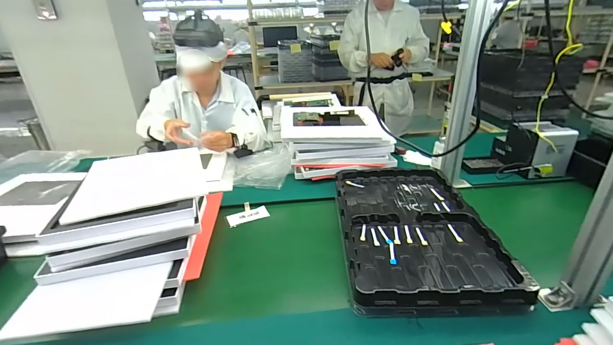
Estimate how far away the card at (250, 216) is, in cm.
84.2
